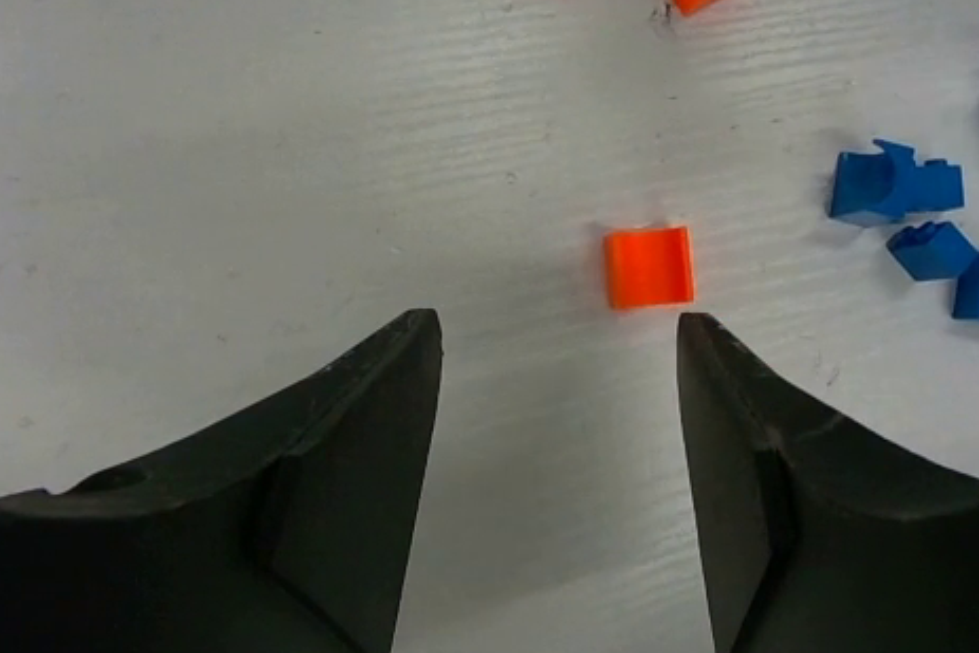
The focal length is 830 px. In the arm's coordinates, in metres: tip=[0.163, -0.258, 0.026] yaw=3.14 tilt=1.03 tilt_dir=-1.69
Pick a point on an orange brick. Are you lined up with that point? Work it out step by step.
Orange brick: pixel (650, 265)
Where the gripper would land, going straight down: (552, 332)
Error right in the picture: about 0.020 m
Error up in the picture: about 0.013 m
Picture right, in the arm's axes = (cos(yaw), sin(yaw)) = (cos(3.14), sin(3.14)) = (-1.000, 0.002)
Picture up, in the arm's axes = (-sin(yaw), cos(yaw)) = (-0.002, -1.000)
Move = error right * picture right + error up * picture up = 0.020 * (-1.000, 0.002) + 0.013 * (-0.002, -1.000) = (-0.020, -0.013) m
Goal = tip + move = (0.163, -0.258) + (-0.020, -0.013) = (0.143, -0.271) m
Distance to move = sqrt((-0.020)^2 + (-0.013)^2) = 0.024 m
Lined up (within 0.02 m)? 0.024 >= 0.02, so no
